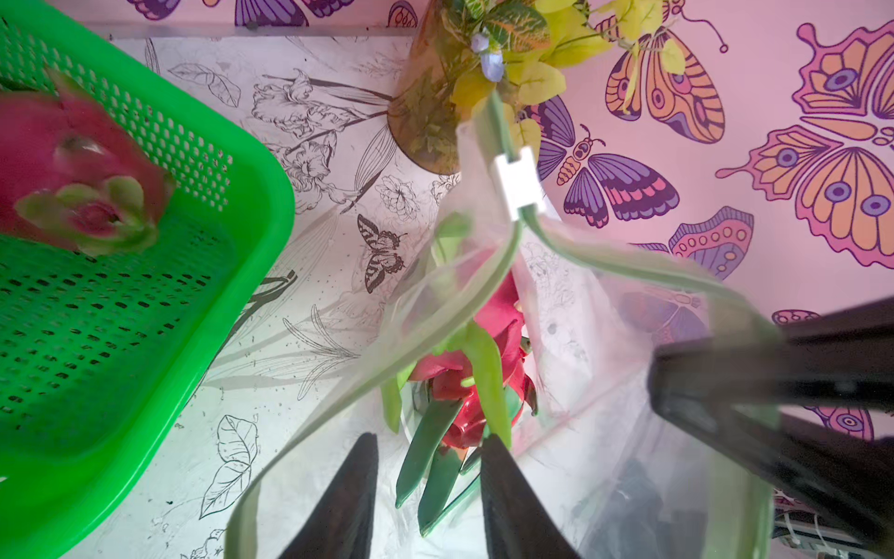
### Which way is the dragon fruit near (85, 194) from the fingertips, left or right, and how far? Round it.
0.21 metres left

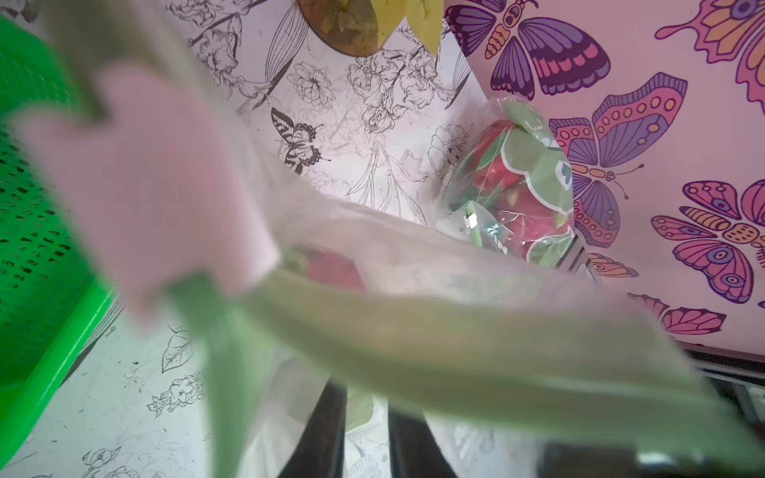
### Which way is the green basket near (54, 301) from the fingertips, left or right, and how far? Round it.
0.27 metres left

